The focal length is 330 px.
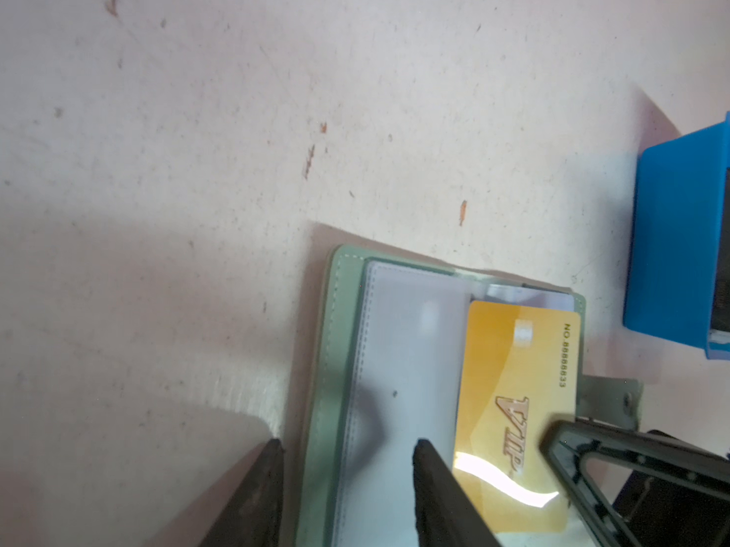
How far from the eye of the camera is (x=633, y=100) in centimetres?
22.1

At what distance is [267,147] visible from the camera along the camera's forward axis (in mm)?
92

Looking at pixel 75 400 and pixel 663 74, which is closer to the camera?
pixel 75 400

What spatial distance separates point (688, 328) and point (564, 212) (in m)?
0.098

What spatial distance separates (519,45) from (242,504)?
0.623 feet

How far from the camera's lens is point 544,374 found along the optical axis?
140mm

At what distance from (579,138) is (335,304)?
0.559 ft

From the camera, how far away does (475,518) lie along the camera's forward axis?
6.7 cm

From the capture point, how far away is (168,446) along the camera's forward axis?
0.081 metres

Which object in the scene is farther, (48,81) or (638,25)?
(638,25)

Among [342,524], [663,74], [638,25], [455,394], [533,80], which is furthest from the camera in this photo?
[663,74]

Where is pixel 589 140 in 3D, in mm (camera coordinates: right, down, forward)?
(124, -69, 191)

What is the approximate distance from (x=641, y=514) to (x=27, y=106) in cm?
24.6

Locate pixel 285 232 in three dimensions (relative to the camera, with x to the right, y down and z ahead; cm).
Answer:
(-2.3, -1.1, 9.6)

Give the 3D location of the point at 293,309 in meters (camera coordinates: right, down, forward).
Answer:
(-0.022, 0.010, 0.098)

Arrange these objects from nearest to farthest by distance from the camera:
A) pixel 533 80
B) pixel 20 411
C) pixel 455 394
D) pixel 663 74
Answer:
1. pixel 20 411
2. pixel 455 394
3. pixel 533 80
4. pixel 663 74

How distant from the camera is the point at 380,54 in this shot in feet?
0.365

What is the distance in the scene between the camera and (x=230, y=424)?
9.0cm

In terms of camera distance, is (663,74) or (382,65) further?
(663,74)

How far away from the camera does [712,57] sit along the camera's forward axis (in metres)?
0.314

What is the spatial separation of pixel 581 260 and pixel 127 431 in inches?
8.39

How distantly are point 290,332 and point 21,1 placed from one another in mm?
89

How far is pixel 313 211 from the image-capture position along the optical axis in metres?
0.100
